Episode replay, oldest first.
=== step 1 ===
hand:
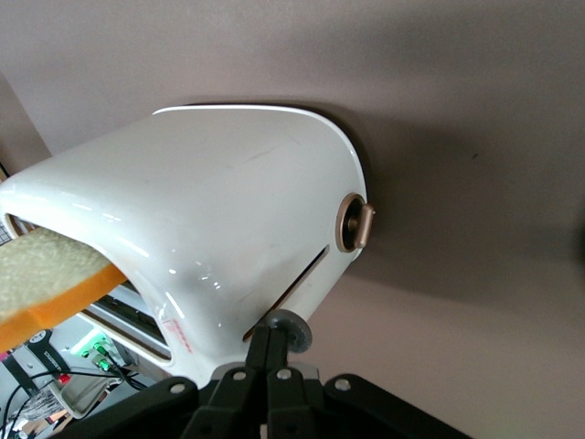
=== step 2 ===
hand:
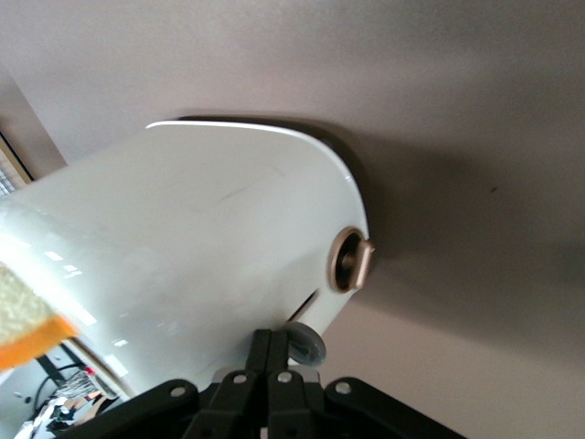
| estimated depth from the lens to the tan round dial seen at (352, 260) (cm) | 20 |
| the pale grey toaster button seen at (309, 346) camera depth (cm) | 16 |
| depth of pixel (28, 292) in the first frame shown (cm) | 18 |
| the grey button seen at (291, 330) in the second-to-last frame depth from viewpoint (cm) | 16 |
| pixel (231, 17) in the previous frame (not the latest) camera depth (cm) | 25 |
